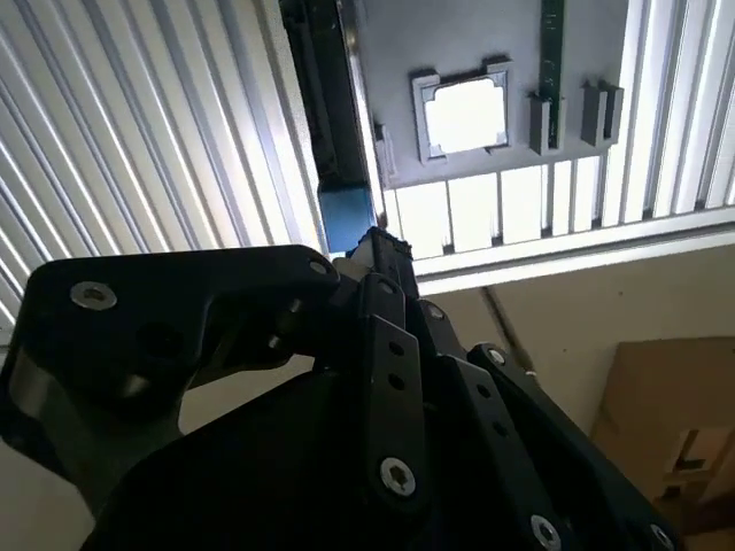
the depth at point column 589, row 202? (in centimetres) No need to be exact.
Roughly 35 centimeters
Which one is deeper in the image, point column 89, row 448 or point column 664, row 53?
Point column 664, row 53
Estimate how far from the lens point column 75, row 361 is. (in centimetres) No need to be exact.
Roughly 6 centimeters
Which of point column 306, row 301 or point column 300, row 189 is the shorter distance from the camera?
Point column 306, row 301
